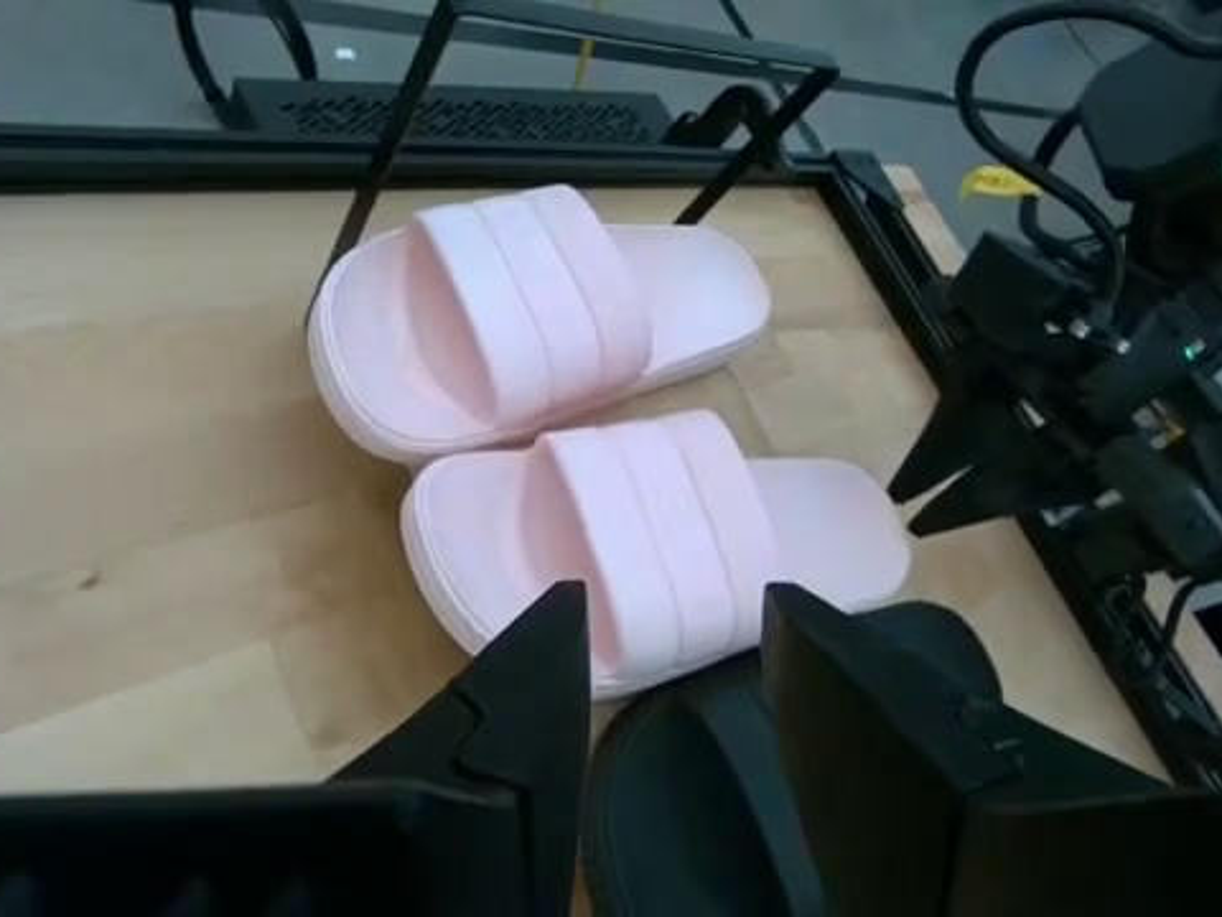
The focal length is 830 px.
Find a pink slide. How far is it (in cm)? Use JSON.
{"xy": [507, 314], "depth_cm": 30.6}
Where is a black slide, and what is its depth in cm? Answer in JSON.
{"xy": [693, 841], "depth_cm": 28.1}
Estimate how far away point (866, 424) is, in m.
0.571
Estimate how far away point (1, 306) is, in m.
0.307
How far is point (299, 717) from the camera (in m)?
0.300
